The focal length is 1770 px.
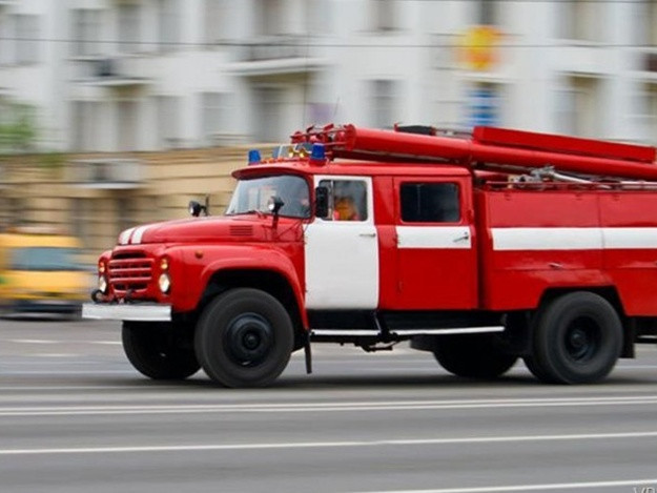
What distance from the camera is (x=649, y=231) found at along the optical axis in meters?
18.7

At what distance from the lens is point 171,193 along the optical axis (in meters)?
52.4

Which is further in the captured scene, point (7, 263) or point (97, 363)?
point (7, 263)

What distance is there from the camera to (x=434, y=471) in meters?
10.8

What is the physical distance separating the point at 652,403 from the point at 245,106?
35231mm

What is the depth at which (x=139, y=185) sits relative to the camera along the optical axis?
2096 inches

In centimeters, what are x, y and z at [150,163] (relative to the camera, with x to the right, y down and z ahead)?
(-531, -248, 5275)

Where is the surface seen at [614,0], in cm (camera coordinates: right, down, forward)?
(786, -677, 4856)

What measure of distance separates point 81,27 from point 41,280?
2150 centimetres

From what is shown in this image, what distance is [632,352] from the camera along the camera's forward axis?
18828 mm

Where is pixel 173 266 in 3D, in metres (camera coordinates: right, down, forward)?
(-1.44, 0.19, 16.48)

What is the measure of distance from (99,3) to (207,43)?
17.3ft

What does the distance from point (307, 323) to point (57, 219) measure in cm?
3982

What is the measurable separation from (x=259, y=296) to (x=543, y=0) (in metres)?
32.0

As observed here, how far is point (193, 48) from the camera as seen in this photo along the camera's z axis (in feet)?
168

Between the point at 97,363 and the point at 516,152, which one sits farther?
the point at 97,363

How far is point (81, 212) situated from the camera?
56.1 metres

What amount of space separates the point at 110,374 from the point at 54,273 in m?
16.7

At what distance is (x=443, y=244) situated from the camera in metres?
17.8

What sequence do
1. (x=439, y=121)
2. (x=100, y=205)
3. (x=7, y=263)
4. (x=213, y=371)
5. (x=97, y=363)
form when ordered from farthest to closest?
(x=100, y=205) → (x=439, y=121) → (x=7, y=263) → (x=97, y=363) → (x=213, y=371)

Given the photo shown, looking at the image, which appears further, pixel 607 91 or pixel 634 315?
pixel 607 91

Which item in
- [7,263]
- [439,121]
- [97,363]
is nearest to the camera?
[97,363]

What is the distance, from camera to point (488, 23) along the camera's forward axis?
4688cm
